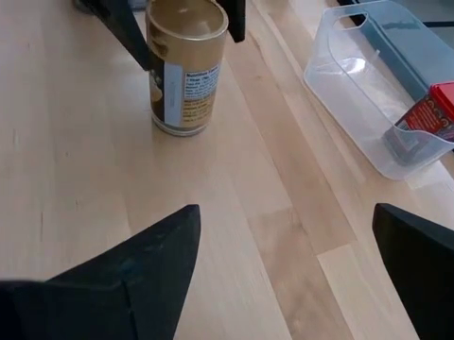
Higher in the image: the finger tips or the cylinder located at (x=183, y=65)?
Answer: The cylinder located at (x=183, y=65).
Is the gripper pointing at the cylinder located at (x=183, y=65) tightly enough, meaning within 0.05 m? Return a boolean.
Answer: False
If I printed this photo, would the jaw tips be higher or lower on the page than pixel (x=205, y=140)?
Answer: Lower.
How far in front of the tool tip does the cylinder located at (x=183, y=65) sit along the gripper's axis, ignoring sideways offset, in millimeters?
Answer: 140 mm.
